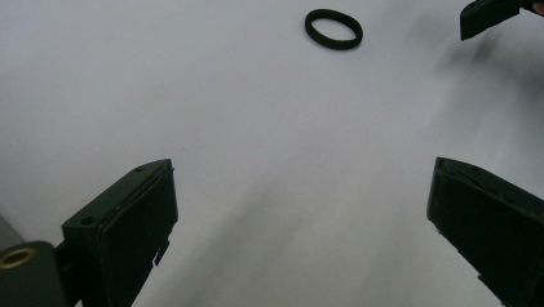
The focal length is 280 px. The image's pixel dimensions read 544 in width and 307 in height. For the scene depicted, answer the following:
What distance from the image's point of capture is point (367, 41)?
234 millimetres

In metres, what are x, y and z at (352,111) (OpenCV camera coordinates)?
(0.055, -0.029, 0.193)

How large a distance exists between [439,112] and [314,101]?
3.66 inches

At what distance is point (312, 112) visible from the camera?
0.188 meters

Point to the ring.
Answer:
(334, 29)

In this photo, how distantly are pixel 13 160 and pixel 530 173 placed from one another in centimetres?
31.2

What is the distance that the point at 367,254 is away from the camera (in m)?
0.145

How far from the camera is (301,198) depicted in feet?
0.515

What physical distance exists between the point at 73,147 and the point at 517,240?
0.635ft

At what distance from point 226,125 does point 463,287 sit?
156 mm

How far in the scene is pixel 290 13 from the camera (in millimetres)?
242

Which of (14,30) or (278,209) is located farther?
(14,30)

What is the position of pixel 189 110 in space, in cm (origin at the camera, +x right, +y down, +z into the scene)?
(-5.3, -2.8, 17.8)

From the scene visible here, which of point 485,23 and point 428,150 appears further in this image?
point 485,23

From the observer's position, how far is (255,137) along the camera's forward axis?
0.569ft

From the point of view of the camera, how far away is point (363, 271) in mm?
141

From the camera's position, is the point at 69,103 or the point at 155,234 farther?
the point at 69,103

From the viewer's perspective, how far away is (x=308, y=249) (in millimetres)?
143
